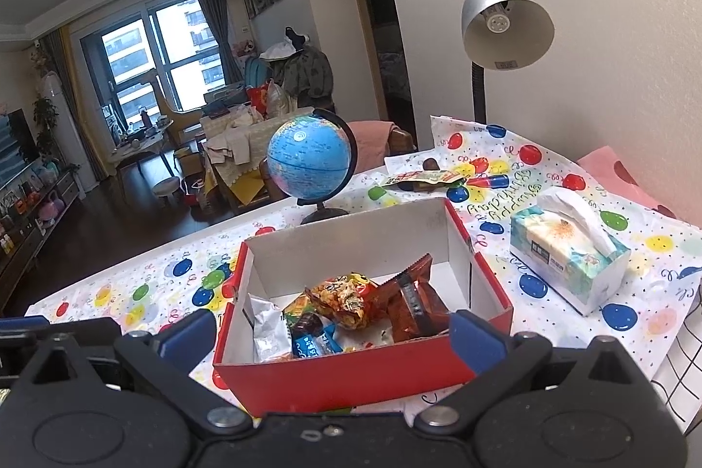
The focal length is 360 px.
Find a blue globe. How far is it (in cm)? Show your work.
Location: (308, 153)
Edges: (291, 195), (324, 118)
Span in the image = √((324 - 291)² + (195 - 118)²) = 84 px
Physical span ≈ 13.4 cm
Distance from the camera = focal length · physical span / span in the image = 360 · 13.4 / 84 = 57.4 cm
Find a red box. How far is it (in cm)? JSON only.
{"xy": [378, 242], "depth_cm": 49.3}
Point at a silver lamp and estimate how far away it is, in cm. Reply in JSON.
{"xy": [507, 30], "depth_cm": 43.2}
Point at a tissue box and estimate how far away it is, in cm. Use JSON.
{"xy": [550, 245], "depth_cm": 39.0}
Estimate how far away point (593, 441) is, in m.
0.041
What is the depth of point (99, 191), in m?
3.838
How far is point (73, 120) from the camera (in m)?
3.722
